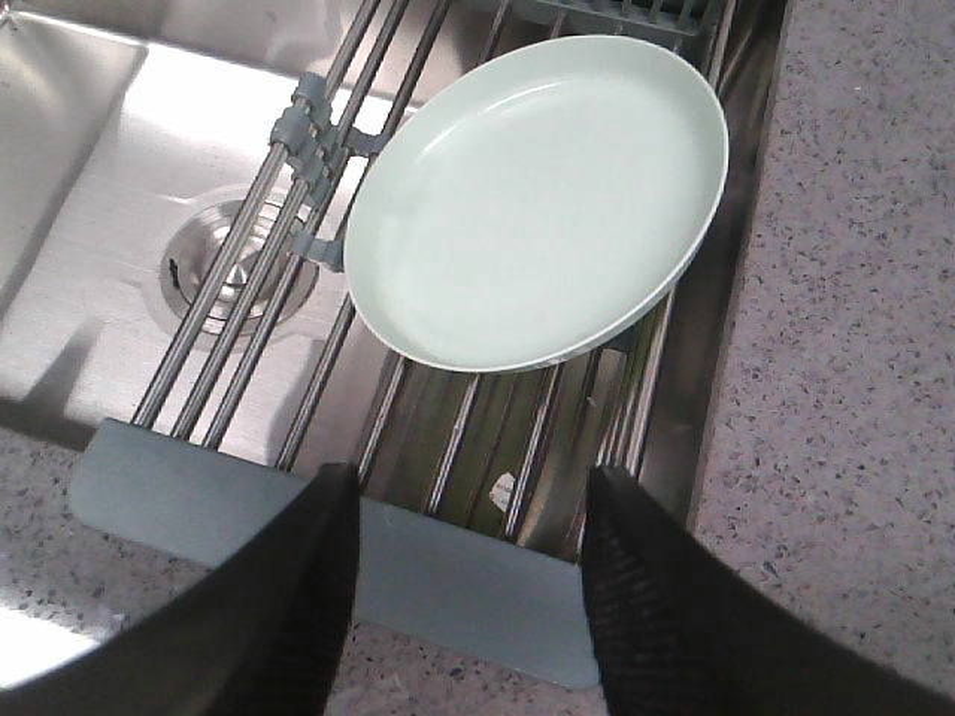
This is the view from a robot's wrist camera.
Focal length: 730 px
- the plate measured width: 179 millimeters.
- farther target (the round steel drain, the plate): The round steel drain.
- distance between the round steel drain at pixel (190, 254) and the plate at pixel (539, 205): 288 millimeters.
